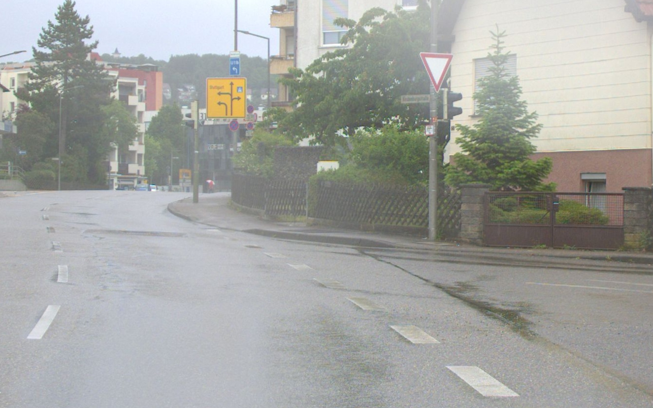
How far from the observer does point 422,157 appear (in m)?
36.2

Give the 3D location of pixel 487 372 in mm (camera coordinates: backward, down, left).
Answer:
(-12278, 1215, -1170)

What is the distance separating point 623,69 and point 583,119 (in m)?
1.66

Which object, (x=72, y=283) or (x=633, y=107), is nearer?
(x=72, y=283)

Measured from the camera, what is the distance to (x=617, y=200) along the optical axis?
34.2m

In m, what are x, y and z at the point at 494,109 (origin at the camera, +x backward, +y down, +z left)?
(-38.03, -2.13, -3.78)

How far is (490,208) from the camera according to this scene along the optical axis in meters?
31.0

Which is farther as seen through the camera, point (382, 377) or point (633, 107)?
point (633, 107)

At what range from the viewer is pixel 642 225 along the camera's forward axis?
1135 inches

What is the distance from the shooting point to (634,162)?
33.4 metres

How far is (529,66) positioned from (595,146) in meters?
3.06

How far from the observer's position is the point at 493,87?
37.9 m

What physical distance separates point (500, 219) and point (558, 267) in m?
6.47

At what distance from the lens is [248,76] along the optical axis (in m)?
62.4

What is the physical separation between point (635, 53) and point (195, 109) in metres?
30.9

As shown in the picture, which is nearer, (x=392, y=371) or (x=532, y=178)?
(x=392, y=371)

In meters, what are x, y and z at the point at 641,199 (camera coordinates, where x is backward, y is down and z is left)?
(-28.89, -0.09, -5.40)

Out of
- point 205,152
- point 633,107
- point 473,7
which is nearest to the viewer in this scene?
point 633,107

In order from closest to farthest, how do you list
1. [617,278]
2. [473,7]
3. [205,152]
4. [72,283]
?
1. [72,283]
2. [617,278]
3. [473,7]
4. [205,152]

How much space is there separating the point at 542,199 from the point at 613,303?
13.8 m

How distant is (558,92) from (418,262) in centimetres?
1147

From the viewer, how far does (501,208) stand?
102ft

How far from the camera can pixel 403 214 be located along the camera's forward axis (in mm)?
32963
